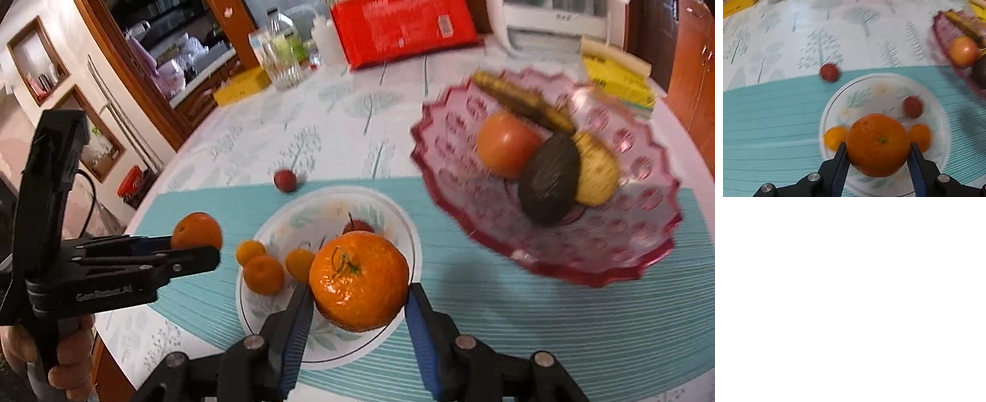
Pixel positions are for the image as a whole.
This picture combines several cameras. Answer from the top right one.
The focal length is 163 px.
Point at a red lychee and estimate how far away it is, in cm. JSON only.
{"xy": [913, 107], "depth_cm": 23.3}
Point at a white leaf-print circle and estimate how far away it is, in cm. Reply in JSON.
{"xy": [929, 113], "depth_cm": 25.8}
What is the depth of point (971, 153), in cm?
23.7
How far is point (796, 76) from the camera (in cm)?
25.5
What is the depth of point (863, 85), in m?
0.264
